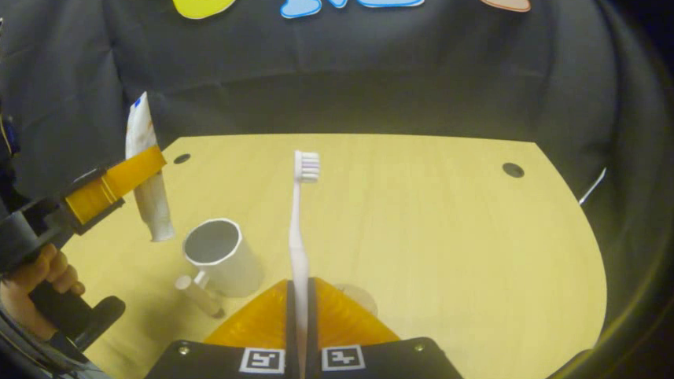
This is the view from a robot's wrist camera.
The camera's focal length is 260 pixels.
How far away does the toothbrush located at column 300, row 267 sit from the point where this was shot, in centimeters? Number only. 14.5
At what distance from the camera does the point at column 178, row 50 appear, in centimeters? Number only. 56.9
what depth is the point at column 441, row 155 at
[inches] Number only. 20.3
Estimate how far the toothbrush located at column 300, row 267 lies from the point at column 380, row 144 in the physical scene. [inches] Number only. 19.2
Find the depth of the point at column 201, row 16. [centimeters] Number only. 48.6
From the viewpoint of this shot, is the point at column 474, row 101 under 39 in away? Yep.
